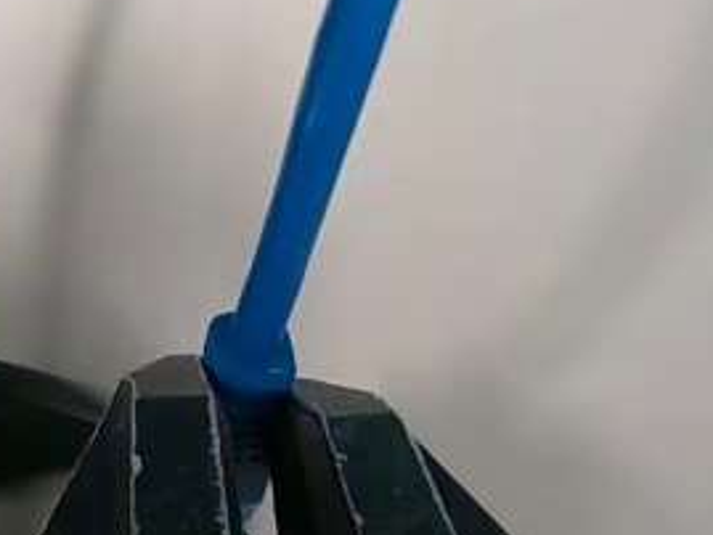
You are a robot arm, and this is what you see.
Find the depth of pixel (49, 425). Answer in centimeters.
14.5 centimeters.

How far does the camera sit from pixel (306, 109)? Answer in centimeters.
9.2 centimeters.

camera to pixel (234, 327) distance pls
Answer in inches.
4.2 inches.

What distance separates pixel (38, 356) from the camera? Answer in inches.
6.5 inches.

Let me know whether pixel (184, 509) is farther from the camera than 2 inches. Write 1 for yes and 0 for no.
1

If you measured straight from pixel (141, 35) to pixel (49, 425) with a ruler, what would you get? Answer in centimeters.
8.1 centimeters.

